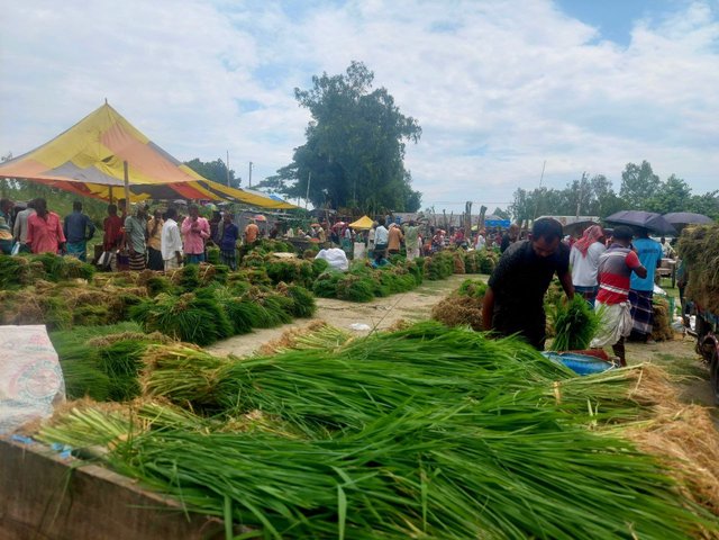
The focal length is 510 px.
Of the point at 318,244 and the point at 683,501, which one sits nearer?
the point at 683,501

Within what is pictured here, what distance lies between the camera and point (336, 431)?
1879 mm

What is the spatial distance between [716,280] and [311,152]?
39980 millimetres

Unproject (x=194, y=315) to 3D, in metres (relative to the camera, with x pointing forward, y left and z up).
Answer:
(5.89, 1.90, -0.52)

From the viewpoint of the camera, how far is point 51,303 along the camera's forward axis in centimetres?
526

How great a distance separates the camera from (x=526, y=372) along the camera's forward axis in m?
2.37

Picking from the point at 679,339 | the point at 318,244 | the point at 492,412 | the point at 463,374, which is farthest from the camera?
the point at 318,244

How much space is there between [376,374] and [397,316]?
6848mm

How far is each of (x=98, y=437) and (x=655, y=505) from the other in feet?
5.59

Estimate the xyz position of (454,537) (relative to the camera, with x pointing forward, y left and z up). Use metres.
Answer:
(1.26, -0.23, -0.66)

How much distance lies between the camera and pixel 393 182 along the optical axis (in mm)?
42469

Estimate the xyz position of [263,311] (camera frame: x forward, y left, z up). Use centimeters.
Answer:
(711, 134, -57)

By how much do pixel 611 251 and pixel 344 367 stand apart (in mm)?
4374

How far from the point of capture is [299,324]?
25.6 ft

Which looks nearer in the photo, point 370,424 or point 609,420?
point 370,424

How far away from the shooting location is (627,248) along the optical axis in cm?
559

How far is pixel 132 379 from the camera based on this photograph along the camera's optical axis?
3.51 metres

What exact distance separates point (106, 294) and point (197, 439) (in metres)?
5.11

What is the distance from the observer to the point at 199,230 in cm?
982

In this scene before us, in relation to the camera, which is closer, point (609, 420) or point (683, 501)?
point (683, 501)

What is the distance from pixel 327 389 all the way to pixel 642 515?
1.14m

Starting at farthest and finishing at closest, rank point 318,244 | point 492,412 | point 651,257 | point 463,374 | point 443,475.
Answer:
1. point 318,244
2. point 651,257
3. point 463,374
4. point 492,412
5. point 443,475

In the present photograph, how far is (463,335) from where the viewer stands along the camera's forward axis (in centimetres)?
270
